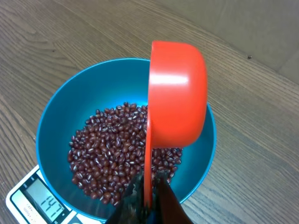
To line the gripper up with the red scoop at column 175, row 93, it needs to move 1.0 cm to the right.
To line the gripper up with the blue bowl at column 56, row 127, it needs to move 10.1 cm to the left.
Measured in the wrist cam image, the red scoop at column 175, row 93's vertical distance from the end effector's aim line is 3.9 cm up.
